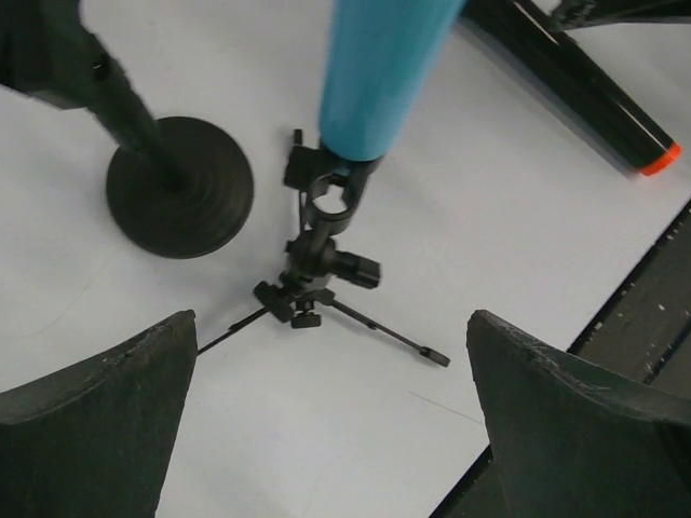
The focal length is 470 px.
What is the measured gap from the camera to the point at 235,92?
373 millimetres

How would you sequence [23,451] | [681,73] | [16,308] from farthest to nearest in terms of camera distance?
[681,73] → [16,308] → [23,451]

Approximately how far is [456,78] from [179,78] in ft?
0.752

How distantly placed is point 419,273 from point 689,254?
0.235 m

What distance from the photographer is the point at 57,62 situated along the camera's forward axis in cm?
14.3

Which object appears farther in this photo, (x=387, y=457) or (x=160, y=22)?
(x=160, y=22)

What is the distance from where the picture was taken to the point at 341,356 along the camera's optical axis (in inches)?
13.97

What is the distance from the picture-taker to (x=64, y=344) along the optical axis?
33.2 cm

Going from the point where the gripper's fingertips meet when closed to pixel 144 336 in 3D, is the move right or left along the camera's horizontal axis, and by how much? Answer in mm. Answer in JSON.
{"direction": "left", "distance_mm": 46}

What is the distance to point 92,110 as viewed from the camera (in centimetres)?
20.0

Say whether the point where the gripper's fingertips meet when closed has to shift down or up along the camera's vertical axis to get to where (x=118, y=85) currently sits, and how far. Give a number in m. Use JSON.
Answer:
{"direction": "up", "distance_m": 0.094}

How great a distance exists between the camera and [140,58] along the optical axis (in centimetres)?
36.7

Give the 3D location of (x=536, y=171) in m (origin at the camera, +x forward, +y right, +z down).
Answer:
(0.394, 0.161, -0.074)

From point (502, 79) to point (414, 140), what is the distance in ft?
0.325

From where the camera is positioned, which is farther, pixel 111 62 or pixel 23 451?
pixel 111 62

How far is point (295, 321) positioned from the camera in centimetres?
32.8

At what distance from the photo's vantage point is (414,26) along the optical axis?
110 mm

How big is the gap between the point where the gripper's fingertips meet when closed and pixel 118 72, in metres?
0.141

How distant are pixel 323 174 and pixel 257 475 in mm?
255

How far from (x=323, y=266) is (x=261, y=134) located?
23.3 centimetres

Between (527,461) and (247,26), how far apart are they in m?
0.386

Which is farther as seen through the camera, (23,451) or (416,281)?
(416,281)

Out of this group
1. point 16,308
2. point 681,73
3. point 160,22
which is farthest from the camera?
point 681,73

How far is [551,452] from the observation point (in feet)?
0.302

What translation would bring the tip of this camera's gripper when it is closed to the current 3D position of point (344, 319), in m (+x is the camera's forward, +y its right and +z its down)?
(0.210, 0.004, 0.028)

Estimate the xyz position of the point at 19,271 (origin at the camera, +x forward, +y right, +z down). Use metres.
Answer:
(0.335, -0.241, 0.009)

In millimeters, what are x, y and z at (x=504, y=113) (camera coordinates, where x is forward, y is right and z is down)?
(398, 136, -124)
